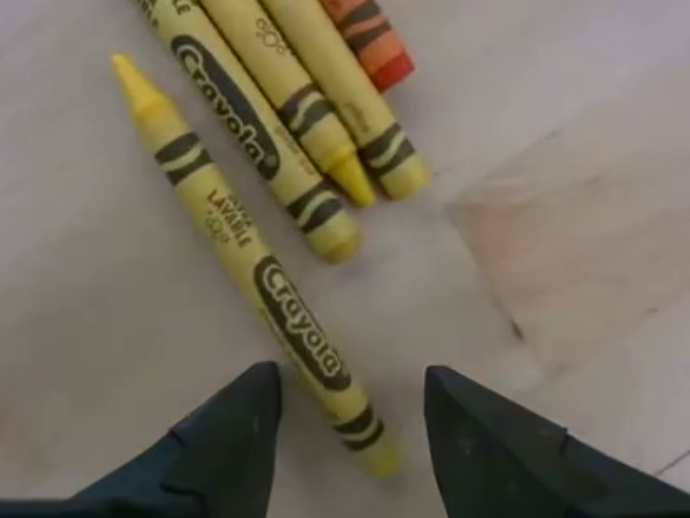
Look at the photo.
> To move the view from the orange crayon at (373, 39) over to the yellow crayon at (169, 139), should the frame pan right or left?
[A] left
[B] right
A
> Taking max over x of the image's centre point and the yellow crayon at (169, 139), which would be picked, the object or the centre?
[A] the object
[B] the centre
B
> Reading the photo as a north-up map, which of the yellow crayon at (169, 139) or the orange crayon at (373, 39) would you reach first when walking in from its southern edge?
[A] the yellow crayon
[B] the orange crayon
A
